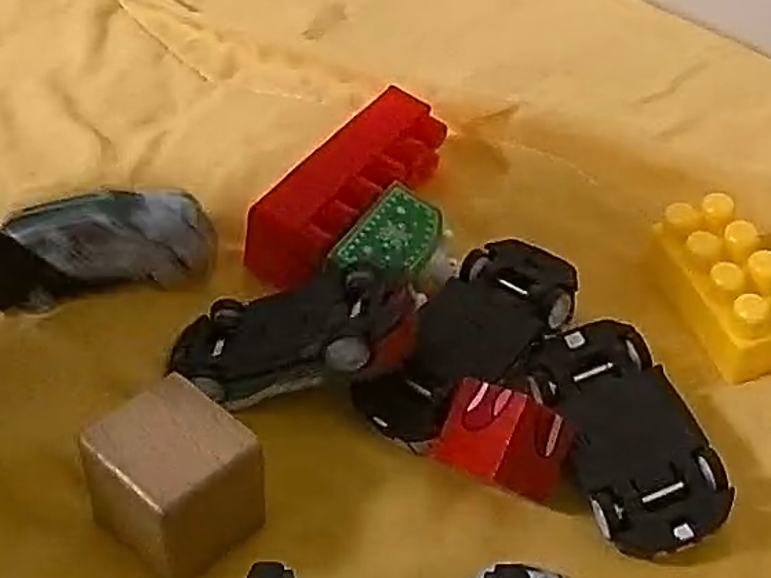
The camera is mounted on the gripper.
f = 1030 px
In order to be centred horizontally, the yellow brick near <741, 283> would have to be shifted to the left.
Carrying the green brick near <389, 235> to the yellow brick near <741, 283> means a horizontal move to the right in the frame.
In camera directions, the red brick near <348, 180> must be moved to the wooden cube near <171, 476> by 31 millimetres to the left, 70 millimetres down and 73 millimetres back.
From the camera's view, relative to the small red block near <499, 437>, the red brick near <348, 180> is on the left.
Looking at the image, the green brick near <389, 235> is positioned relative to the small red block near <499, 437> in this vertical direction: up.
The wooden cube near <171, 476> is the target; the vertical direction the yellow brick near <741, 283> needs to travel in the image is down.
